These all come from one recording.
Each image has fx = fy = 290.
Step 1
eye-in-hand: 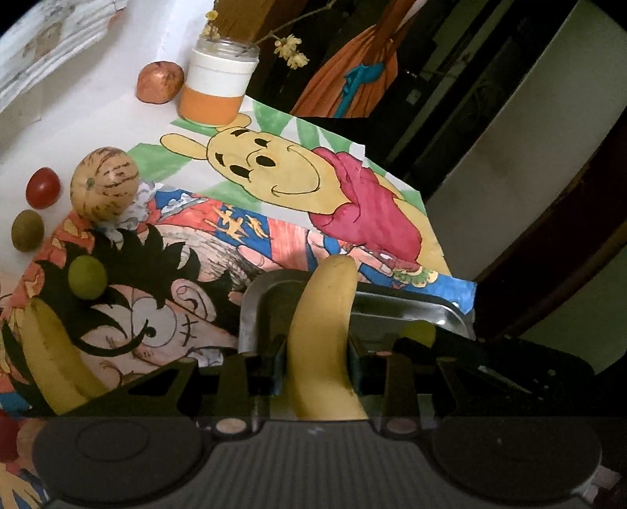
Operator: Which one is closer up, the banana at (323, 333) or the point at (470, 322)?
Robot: the banana at (323, 333)
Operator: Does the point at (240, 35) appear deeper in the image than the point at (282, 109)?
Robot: no
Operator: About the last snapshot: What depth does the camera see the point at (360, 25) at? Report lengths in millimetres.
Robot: about 534 mm
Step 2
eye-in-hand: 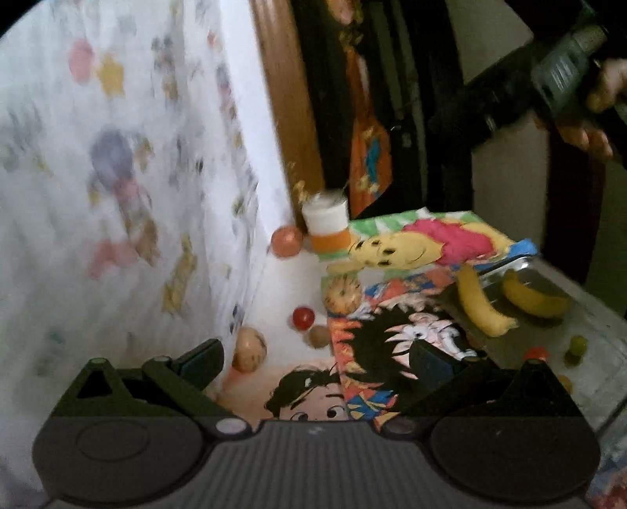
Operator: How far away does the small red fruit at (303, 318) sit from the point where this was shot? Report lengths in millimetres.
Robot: about 370 mm
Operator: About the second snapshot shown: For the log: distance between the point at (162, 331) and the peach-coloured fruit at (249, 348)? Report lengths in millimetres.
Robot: about 155 mm
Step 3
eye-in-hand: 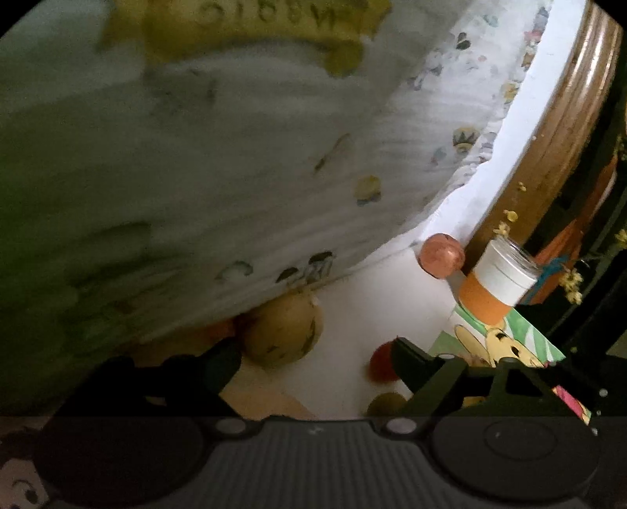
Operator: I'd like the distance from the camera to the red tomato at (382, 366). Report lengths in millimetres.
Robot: about 193 mm
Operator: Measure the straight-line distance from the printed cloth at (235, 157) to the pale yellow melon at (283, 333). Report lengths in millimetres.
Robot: about 105 mm
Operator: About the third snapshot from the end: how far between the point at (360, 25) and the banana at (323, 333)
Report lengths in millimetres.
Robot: about 776 mm
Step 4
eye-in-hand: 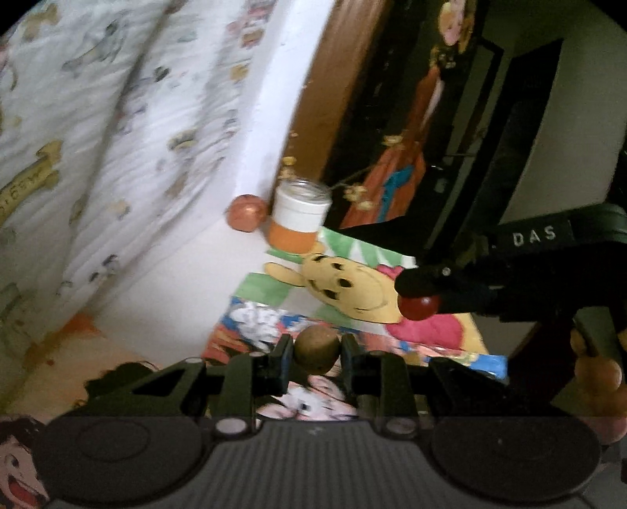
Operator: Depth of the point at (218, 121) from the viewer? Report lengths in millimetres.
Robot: about 283 mm
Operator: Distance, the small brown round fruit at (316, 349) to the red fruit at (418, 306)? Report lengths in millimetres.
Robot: about 81 mm
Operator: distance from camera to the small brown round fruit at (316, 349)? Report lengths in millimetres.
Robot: about 130 mm
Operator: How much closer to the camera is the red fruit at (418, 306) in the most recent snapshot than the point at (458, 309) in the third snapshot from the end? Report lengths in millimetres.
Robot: 164 mm
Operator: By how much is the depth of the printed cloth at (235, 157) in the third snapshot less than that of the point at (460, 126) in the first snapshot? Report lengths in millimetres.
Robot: 1653 mm
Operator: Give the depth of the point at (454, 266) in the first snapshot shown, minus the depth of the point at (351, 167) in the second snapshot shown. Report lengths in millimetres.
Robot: 230 mm
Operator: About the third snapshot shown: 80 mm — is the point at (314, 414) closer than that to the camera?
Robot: no
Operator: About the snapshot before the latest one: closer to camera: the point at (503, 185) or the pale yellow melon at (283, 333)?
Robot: the pale yellow melon at (283, 333)
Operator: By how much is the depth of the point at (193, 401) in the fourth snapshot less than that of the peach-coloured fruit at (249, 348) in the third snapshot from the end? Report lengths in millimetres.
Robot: 233 mm
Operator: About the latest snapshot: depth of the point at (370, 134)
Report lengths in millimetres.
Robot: about 699 mm
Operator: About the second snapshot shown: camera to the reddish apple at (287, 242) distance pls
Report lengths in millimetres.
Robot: about 560 mm
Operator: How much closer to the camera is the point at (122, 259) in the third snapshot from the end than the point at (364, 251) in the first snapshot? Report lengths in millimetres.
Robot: 122 mm
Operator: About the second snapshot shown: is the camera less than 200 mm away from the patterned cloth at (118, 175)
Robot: yes
